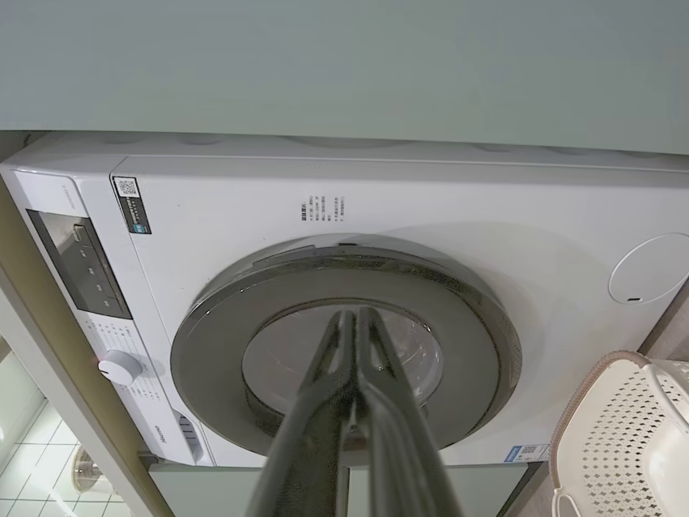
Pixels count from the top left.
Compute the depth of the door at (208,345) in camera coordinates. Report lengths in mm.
508 millimetres
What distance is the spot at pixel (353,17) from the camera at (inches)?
12.5 inches
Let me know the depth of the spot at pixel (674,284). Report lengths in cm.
50.3 centimetres
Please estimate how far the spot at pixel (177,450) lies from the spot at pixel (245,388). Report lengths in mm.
249 millimetres
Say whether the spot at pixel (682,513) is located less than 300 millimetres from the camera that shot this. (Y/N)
N
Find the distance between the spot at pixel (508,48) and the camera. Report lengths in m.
0.334 metres
